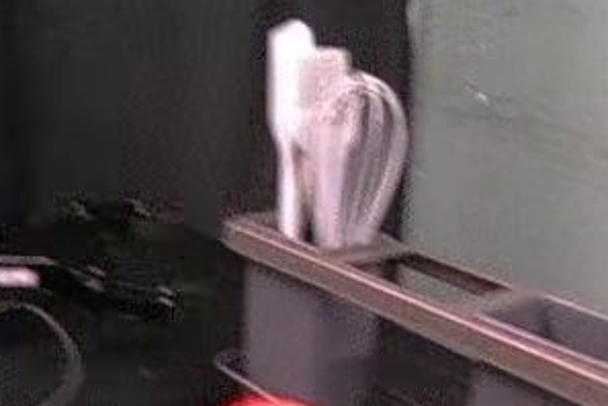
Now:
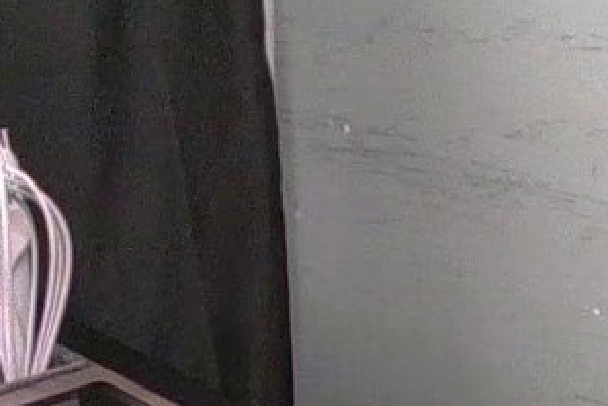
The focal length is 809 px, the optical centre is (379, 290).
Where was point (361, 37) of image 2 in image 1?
[506, 13]
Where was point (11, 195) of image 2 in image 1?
[361, 100]
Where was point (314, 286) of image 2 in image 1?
[427, 239]
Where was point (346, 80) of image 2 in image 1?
[486, 52]
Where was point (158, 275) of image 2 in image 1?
hidden
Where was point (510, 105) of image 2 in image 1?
out of view
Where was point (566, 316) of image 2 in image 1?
out of view
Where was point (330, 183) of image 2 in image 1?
[456, 145]
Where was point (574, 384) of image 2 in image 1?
out of view
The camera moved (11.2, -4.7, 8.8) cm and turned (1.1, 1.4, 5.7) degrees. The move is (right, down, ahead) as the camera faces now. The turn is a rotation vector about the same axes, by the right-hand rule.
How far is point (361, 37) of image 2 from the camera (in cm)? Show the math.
In image 1: (506, 13)
Lens distortion: small
Corrected for the turn = (506, 13) rotated by (-1.1, -1.4, -5.7) degrees = (458, 21)
Shift in x = 458 - 361 = 97 px
Pixels from centre = 458 - 379 = 79 px
Depth = (focal length · move right - pixels from centre · move ahead) / shift = (809 · 11.2 - 79 · 8.8) / 97 = (9060.8 - 695.2) / 97 = 8365.6 / 97 = 86.2 cm
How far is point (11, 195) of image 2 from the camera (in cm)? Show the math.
In image 1: (361, 100)
Lens distortion: small
Corrected for the turn = (361, 100) rotated by (-1.1, -1.4, -5.7) degrees = (323, 120)
Shift in x = 323 - 11 = 312 px
Pixels from centre = 323 - 379 = -56 px
Depth = (focal length · move right - pixels from centre · move ahead) / shift = (809 · 11.2 - (-56) · 8.8) / 312 = (9060.8 - (-492.8)) / 312 = 9553.6 / 312 = 30.6 cm
